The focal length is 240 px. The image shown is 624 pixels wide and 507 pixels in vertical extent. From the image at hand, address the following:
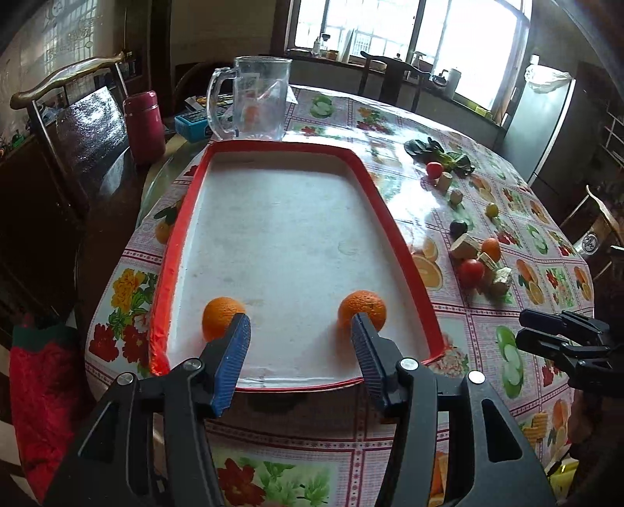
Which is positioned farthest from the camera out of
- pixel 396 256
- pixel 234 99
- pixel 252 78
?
pixel 234 99

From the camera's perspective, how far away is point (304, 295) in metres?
0.196

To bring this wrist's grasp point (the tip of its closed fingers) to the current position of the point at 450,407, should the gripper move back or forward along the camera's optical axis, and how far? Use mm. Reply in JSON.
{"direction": "back", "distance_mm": 71}

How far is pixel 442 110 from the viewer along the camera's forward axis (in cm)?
124.7

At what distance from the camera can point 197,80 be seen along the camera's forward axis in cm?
126.8

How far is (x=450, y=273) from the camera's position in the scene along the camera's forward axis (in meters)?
0.237

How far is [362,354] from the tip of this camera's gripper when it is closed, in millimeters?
45

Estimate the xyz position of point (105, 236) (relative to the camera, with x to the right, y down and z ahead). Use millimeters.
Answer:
(-260, -26, 243)

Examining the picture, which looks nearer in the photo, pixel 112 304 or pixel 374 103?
pixel 112 304

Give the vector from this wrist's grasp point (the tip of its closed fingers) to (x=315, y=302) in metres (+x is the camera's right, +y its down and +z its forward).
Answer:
(0.013, 0.003, 0.062)

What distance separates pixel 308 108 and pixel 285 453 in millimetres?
544

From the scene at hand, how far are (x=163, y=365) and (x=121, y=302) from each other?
8.8 centimetres

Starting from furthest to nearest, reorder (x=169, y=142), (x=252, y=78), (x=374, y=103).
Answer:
(x=374, y=103) > (x=169, y=142) > (x=252, y=78)

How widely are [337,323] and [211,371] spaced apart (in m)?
0.126

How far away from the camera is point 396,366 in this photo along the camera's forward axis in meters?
0.075

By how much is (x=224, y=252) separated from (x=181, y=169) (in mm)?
185

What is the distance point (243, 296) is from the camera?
0.187 metres

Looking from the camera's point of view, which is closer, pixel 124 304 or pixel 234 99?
pixel 124 304

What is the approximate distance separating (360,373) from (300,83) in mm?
1695

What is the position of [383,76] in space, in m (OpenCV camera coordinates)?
(0.538, -1.152, 1.155)

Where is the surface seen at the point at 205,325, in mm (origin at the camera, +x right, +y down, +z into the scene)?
(-60, 44, 139)

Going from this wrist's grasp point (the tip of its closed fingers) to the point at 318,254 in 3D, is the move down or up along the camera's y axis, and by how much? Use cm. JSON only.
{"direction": "up", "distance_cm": 3.6}

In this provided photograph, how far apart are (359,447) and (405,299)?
0.427 feet

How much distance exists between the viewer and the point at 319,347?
0.169m

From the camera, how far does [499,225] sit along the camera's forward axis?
33.0 cm

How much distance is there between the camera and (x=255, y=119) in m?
0.298

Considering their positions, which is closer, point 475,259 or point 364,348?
point 364,348
